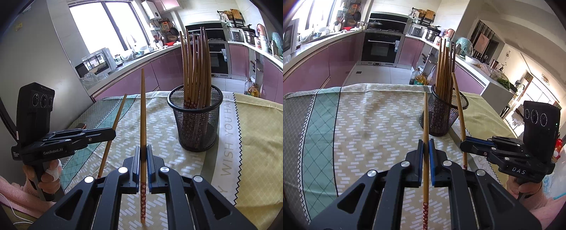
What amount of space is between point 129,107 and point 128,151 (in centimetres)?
19.3

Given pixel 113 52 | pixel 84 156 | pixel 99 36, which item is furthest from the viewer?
pixel 113 52

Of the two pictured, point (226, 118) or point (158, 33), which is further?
point (158, 33)

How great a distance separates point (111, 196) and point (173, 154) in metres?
0.16

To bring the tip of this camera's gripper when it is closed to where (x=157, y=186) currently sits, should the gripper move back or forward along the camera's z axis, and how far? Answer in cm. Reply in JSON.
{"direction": "back", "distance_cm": 6.4}

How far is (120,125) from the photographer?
0.33 m

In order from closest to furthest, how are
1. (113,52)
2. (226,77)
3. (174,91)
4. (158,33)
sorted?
1. (174,91)
2. (113,52)
3. (226,77)
4. (158,33)

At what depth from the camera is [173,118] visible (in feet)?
0.86

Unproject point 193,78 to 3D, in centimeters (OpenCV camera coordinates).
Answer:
(8.9, -7.4, 16.1)

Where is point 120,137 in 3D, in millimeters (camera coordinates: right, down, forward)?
(-59, 40, 286)

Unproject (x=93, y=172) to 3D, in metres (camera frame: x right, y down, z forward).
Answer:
(-0.118, 0.120, 0.223)

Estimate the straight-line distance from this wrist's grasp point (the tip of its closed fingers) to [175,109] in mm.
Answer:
70

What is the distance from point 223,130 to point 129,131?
23.0 centimetres

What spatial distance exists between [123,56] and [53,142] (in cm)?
157.3

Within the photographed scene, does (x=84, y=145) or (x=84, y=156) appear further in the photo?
(x=84, y=156)

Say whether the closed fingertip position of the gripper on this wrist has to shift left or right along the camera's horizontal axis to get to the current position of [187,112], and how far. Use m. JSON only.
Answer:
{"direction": "right", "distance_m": 0.055}

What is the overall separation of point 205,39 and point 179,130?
6.97 inches

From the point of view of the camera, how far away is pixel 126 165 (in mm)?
87

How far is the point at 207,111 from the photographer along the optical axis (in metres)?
0.11

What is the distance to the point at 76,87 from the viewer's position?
489mm

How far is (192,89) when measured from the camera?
0.549 feet

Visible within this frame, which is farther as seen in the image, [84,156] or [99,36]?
[99,36]

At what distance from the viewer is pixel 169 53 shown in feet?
4.17

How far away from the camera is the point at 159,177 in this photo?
7.2cm

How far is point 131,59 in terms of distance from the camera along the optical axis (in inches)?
52.32

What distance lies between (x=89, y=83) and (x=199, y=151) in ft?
2.33

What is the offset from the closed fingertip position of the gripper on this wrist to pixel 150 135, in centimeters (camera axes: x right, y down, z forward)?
(1.9, -0.7, 12.2)
